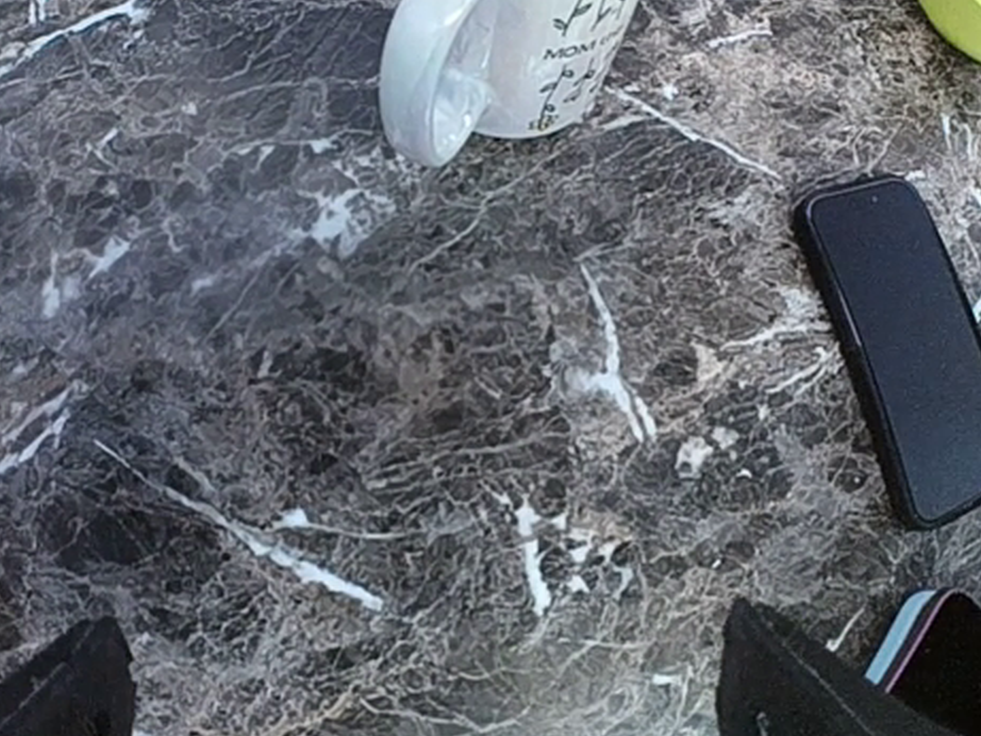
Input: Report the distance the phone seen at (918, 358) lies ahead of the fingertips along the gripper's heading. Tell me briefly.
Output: I'd say 155 millimeters.
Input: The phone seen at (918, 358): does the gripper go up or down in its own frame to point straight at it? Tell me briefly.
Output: Move down.
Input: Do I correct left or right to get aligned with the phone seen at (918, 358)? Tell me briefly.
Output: Right.
